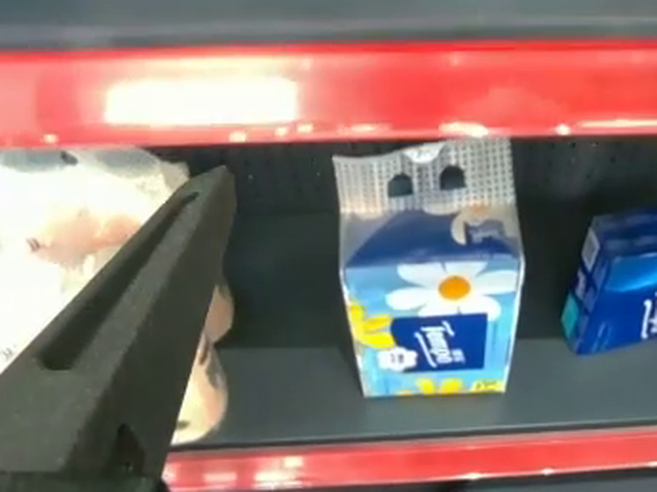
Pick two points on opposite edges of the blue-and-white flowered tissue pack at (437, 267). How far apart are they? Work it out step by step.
Physical span ≈ 13.1 cm
Endpoints: (341, 273), (523, 263)
Span in pixels = √((523 - 341)² + (273 - 263)²) = 182 px
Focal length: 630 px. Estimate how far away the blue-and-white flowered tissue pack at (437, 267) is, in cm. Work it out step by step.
Depth = focal length · physical span / span in pixels = 630 · 13.1 / 182 = 45.3 cm
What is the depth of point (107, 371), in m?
0.078
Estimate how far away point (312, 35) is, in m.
0.258
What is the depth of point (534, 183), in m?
0.731
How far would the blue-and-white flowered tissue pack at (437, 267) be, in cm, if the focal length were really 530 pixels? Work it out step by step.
Depth = focal length · physical span / span in pixels = 530 · 13.1 / 182 = 38.1 cm
